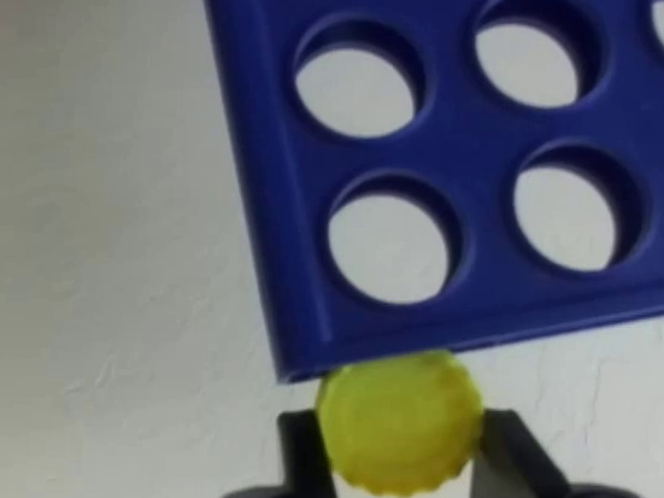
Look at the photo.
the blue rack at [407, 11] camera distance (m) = 0.157
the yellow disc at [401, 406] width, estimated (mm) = 29
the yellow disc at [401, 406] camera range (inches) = 6.1
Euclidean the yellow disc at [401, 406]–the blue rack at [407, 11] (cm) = 7.0
